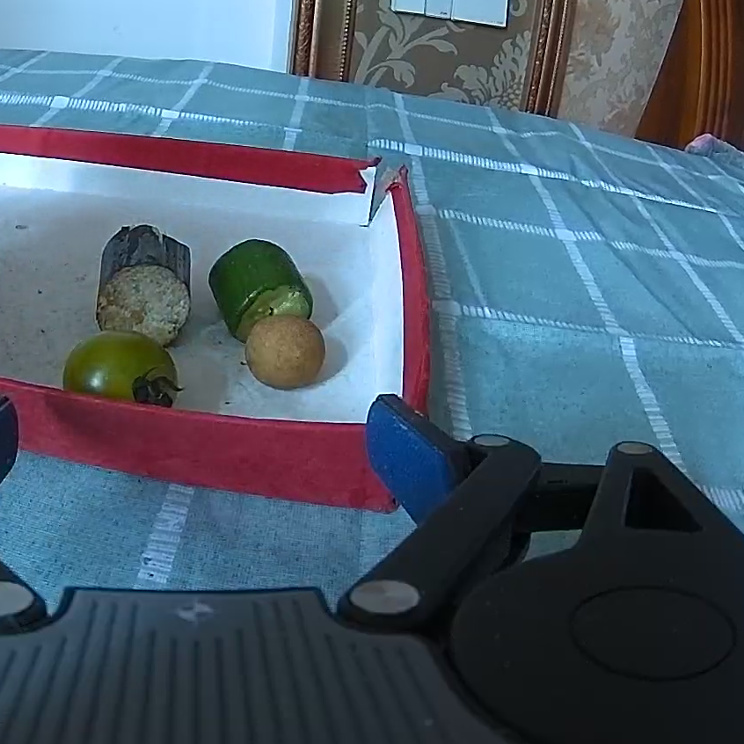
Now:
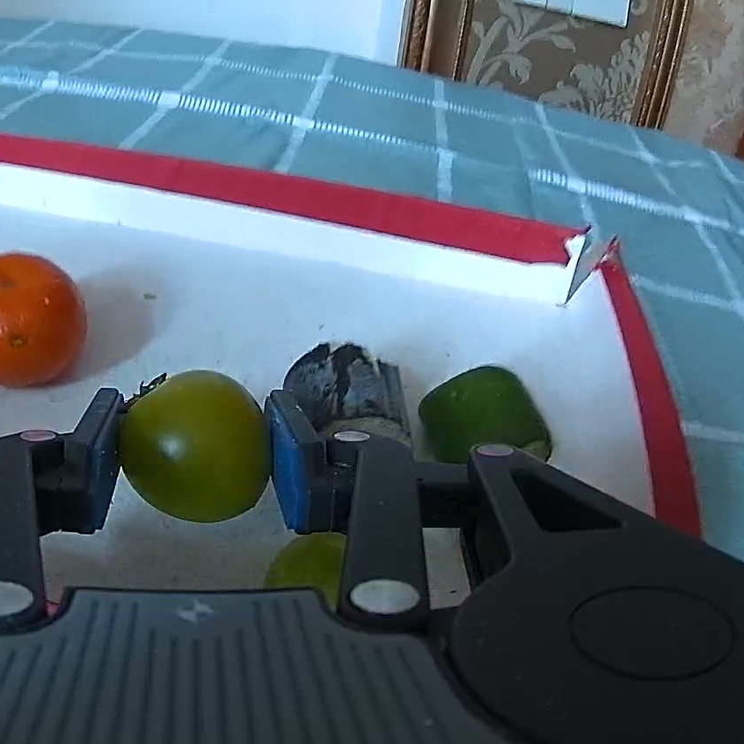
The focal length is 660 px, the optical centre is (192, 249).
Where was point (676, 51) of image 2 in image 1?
[560, 47]
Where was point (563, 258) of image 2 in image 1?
[359, 187]
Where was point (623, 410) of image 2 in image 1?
[396, 285]
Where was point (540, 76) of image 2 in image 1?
[425, 79]
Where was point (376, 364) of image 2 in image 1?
[162, 236]
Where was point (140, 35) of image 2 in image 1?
[45, 57]
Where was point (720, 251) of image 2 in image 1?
[552, 194]
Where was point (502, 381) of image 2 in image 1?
[266, 249]
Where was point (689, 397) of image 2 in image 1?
[484, 291]
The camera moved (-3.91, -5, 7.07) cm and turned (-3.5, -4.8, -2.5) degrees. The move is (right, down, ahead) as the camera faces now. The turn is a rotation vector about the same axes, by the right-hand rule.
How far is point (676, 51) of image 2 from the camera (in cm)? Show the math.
In image 1: (560, 47)
Lens distortion: too large to triangulate
Depth ≈ 67.5 cm
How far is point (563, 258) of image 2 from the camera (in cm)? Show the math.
In image 1: (359, 187)
Lens distortion: too large to triangulate
Depth ≈ 23.9 cm
